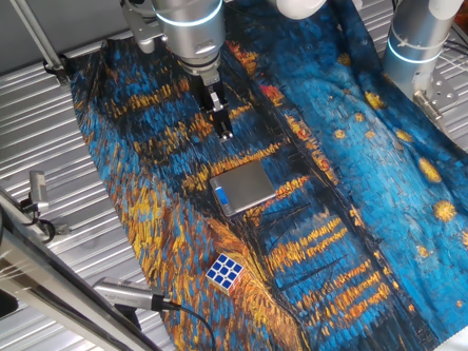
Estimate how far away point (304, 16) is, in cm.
66.8
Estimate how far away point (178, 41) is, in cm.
72.1
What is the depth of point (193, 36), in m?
0.71
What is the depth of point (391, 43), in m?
1.09
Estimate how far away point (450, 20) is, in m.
1.00
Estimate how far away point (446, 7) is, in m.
0.95
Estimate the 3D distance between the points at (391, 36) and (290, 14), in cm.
49.9
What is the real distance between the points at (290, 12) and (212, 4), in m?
0.12
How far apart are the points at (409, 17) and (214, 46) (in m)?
0.46
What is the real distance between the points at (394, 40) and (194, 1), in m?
0.56
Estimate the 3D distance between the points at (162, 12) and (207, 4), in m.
0.06
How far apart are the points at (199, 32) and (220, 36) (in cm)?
4.7
